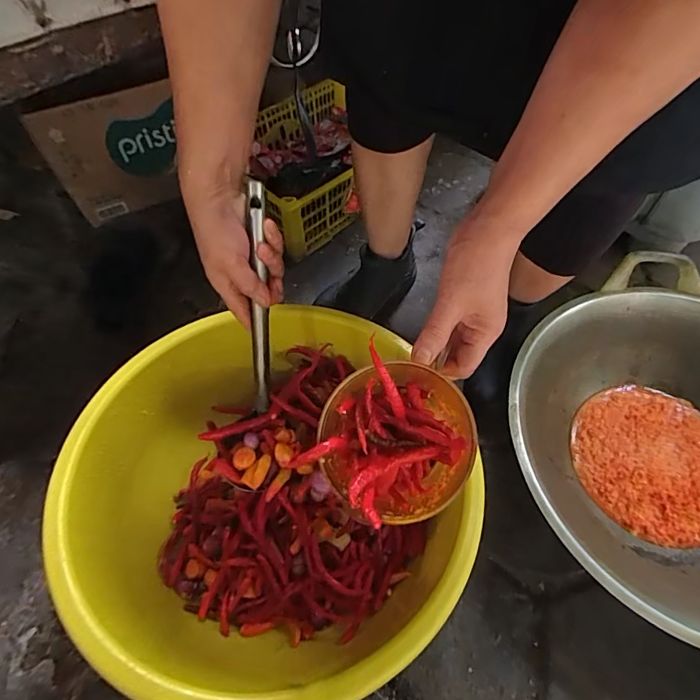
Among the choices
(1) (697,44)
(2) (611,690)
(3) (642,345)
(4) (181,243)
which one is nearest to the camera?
(1) (697,44)

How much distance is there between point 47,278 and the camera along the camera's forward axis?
84.8cm

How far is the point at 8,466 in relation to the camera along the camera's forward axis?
65.3 centimetres

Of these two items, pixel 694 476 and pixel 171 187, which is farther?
pixel 171 187

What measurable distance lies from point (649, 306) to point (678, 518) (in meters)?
0.301

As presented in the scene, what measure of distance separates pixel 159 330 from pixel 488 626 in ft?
2.295

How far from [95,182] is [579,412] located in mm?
947

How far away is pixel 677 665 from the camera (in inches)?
19.50

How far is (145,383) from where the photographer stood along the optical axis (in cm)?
54.4

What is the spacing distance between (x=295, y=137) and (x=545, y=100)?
79.8 centimetres

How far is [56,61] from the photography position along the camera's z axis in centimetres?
39.7

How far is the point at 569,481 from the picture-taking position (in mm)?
585

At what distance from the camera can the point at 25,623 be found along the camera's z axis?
1.785 ft

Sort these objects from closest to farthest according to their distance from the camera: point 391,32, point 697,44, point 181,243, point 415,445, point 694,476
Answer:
point 697,44, point 415,445, point 391,32, point 694,476, point 181,243

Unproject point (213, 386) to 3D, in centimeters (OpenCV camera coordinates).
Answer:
(-19.3, 5.2, 63.5)

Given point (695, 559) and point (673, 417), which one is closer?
point (695, 559)

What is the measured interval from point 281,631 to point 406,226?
0.582 metres

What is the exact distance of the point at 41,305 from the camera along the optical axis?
823 mm

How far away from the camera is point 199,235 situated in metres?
0.423

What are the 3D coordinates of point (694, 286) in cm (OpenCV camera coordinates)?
(50.7, -9.4, 62.7)

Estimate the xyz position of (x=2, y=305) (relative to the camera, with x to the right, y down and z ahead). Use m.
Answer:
(-0.617, -0.079, 0.815)

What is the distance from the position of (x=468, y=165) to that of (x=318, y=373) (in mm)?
673
